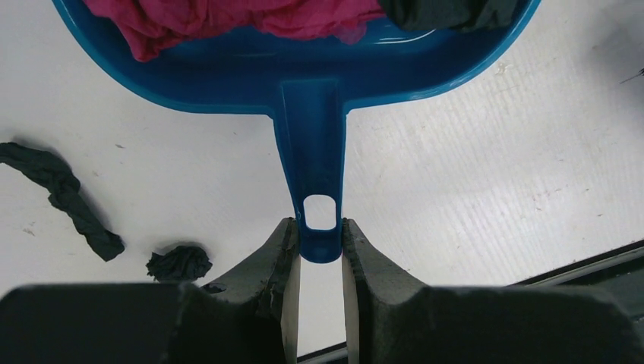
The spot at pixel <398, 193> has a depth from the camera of 0.255m.
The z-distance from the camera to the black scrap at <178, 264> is 0.277m.
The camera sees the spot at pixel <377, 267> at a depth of 0.089m.
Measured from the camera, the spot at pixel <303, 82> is 0.091m away.
